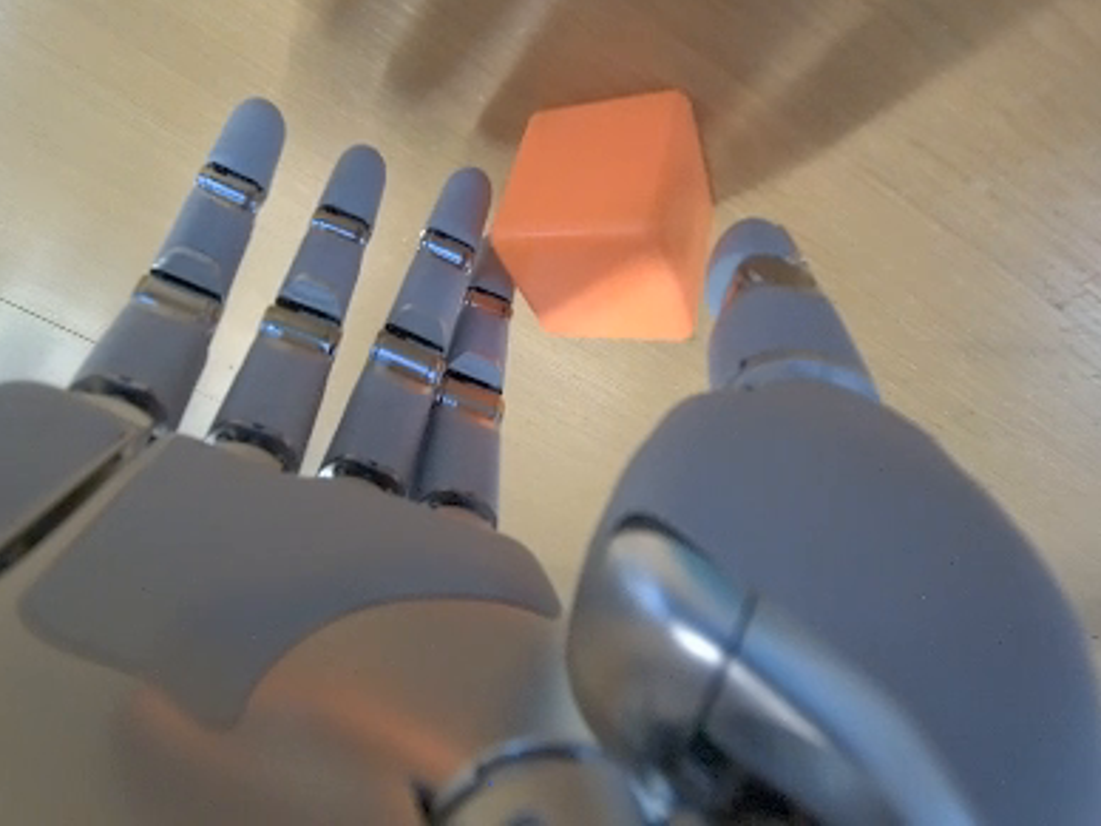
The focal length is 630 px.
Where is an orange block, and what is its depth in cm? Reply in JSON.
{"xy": [600, 231], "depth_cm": 13.1}
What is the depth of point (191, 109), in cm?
22.8
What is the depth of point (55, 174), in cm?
30.0
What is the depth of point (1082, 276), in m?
0.17
